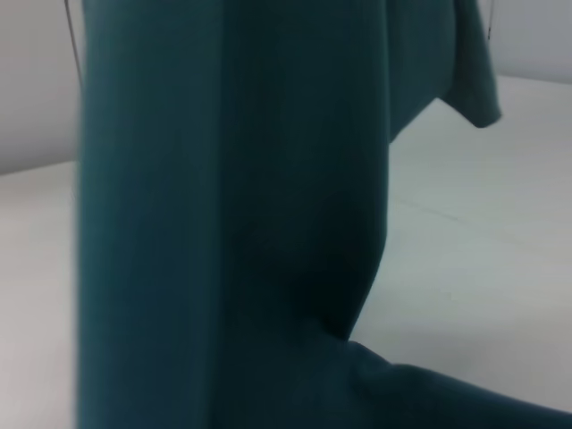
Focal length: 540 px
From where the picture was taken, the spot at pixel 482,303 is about 36 centimetres away.
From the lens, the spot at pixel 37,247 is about 47 centimetres away.
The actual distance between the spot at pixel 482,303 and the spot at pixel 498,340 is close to 4 centimetres.
